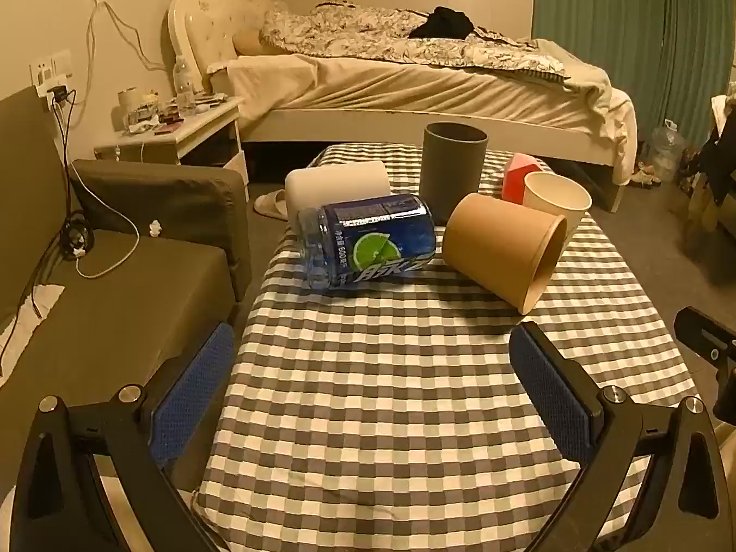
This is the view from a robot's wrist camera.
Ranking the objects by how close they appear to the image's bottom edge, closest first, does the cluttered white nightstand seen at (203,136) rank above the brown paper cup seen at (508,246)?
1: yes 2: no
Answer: 2
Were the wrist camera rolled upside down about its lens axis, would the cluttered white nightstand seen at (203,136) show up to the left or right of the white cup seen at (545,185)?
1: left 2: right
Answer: 2
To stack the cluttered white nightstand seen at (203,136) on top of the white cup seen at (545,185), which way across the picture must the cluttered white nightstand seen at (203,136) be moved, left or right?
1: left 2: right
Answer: 2
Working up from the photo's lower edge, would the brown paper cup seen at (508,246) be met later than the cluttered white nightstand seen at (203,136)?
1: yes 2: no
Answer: 2
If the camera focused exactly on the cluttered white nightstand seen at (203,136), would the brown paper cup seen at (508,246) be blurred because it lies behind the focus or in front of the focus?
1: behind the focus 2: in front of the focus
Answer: 2
